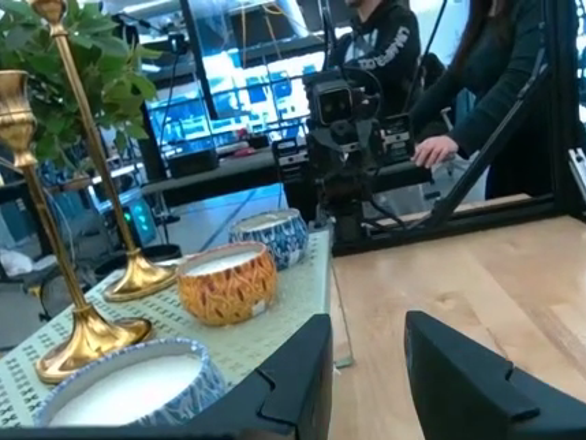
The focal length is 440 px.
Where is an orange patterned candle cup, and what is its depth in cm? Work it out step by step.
Position in the image: (227, 286)
Edges: (180, 301), (275, 269)
Size in the image = sqrt((275 - 180)^2 + (301 - 269)^2) = 100 px
Actual size ≈ 5.9 cm
Depth = focal length * actual size / size in the image = 440 * 5.9 / 100 = 26.0 cm
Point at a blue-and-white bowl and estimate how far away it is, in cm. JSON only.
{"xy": [275, 227], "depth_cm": 32.5}
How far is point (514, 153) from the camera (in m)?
0.82
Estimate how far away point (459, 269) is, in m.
0.60
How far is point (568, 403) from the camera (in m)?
0.06
